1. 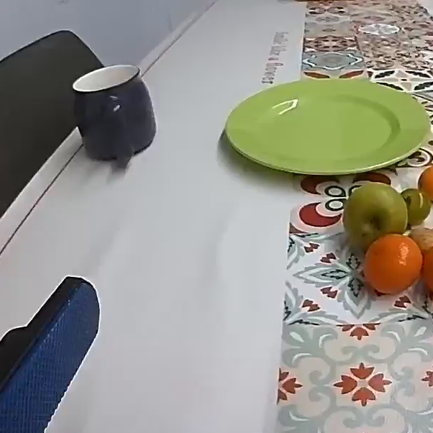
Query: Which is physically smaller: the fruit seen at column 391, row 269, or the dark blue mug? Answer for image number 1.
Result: fruit
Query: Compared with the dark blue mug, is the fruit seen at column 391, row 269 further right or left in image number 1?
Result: right
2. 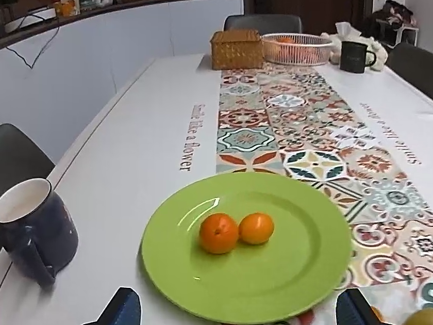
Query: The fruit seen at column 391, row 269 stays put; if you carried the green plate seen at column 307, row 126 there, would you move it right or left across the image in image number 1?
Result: right
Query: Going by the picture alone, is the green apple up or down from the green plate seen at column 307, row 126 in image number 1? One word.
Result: down
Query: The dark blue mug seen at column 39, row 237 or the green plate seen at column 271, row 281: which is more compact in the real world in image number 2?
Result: dark blue mug
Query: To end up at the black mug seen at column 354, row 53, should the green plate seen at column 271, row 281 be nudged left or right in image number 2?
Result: right
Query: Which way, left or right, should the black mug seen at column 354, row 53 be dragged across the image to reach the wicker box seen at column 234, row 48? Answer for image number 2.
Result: left
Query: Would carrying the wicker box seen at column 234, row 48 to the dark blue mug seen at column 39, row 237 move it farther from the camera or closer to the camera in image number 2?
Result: closer
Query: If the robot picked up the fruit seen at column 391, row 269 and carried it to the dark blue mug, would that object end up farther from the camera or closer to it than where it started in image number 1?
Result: farther
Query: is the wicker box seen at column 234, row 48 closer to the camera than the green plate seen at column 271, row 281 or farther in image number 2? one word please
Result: farther
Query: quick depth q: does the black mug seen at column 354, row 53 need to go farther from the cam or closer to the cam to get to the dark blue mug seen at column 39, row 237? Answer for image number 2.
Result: closer
